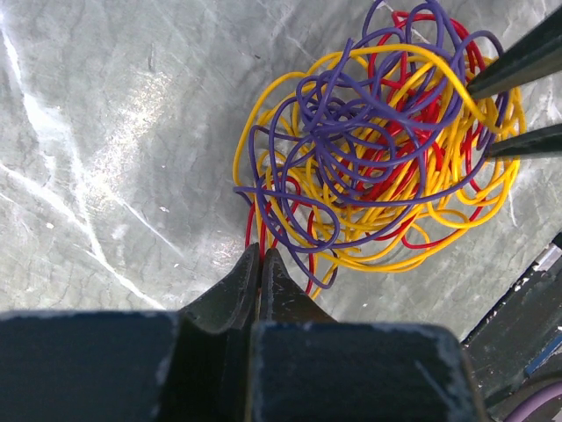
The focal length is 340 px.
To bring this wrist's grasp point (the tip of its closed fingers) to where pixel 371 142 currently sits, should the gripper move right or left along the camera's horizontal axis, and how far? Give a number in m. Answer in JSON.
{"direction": "right", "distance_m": 0.040}

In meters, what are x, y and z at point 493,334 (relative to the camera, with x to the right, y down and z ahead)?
(0.140, 0.080, 0.224)

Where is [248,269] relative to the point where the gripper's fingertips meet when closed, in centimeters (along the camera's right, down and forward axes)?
(-0.4, 0.1, -3.7)

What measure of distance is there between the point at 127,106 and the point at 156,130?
0.014 meters

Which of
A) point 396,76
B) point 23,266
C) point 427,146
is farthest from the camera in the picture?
point 23,266

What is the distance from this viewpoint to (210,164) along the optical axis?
0.154 metres

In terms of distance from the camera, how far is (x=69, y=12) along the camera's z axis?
4.94 inches

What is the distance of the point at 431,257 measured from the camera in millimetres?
194

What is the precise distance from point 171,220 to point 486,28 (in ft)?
0.549

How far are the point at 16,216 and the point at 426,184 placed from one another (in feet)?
0.559

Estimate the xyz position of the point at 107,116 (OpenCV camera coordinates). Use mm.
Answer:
(-71, -40, 140)

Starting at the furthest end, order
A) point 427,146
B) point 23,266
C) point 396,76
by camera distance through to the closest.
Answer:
1. point 23,266
2. point 396,76
3. point 427,146

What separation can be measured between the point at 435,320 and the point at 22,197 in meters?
0.230

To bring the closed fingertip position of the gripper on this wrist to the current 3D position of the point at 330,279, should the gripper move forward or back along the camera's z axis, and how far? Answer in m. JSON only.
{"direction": "forward", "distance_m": 0.034}

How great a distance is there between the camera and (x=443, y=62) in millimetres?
111

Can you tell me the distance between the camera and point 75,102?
0.136 m

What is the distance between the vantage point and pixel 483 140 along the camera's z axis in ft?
0.429

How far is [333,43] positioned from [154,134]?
0.085 m

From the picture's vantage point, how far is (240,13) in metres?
0.135

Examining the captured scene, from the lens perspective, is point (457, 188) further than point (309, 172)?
No

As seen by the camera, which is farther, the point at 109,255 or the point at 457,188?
the point at 109,255

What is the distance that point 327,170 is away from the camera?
142mm

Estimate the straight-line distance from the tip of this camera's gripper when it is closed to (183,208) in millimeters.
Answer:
45

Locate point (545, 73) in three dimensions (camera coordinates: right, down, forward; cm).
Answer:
(7.4, -3.9, 9.5)

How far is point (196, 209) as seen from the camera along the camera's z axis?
16.1 centimetres

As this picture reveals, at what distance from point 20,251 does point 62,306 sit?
33 mm

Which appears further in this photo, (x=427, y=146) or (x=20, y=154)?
(x=20, y=154)
